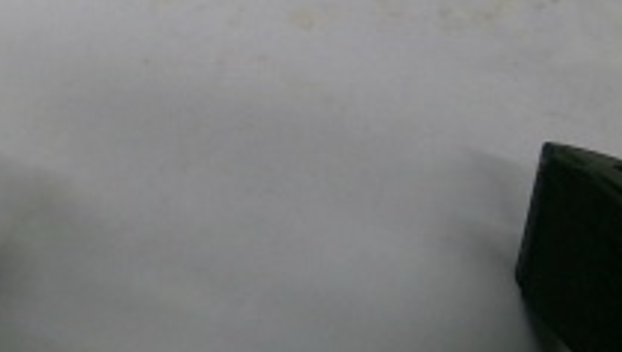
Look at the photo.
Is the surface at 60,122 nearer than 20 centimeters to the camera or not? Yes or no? Yes.
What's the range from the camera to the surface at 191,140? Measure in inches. 4.4 inches.
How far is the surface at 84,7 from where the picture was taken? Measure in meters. 0.120 meters.
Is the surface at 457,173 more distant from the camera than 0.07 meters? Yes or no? Yes.
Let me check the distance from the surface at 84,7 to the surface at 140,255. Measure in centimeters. 5.2 centimeters.
